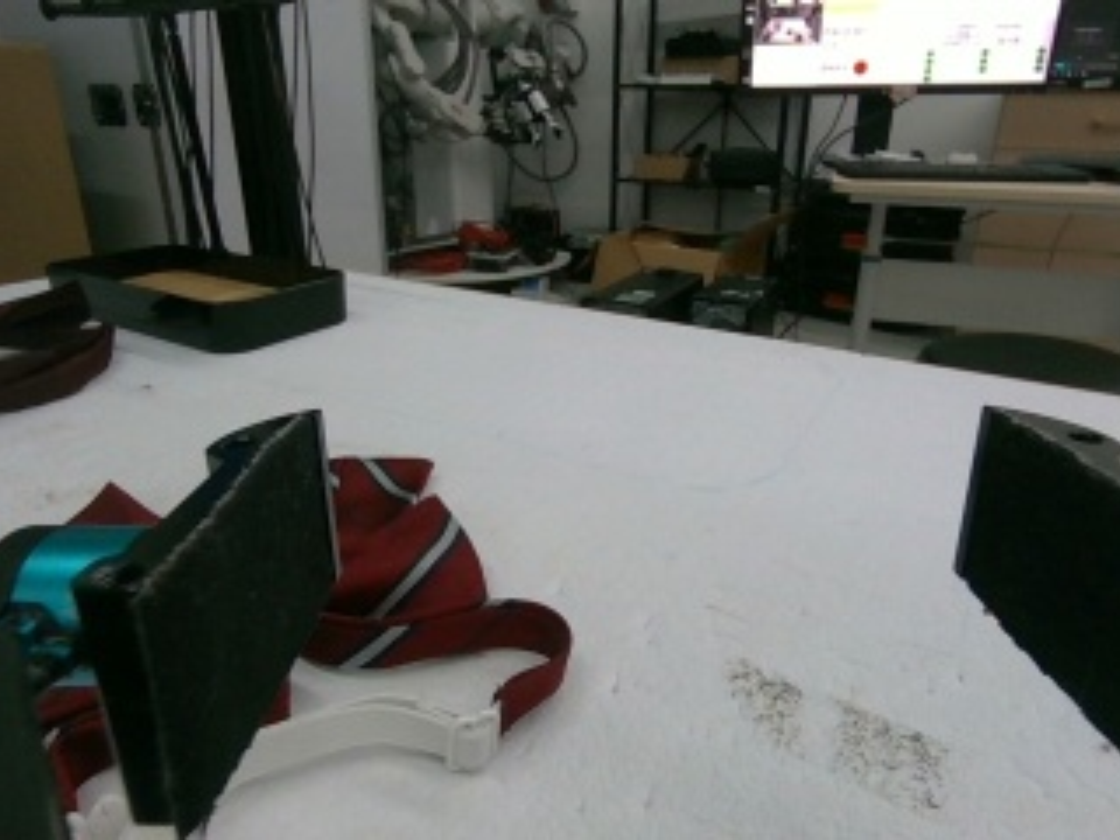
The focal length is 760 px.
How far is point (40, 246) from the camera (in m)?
1.602
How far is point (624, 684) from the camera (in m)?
0.188
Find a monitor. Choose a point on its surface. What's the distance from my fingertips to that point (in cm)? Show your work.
Where the fingertips would meet: at (626, 462), depth: about 11.2 cm
Monitor: at (820, 43), depth: about 157.0 cm
Forward = object depth - fingertip depth = 157.0 - 11.2 = 145.8 cm
Right of the fingertips: about 51.8 cm
Down from the fingertips: about -78.4 cm
Distance = sqrt(forward^2 + right^2 + down^2) = sqrt(145.8^2 + 51.8^2 + (-78.4)^2) = 173.5 cm
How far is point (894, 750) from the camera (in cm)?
17.0
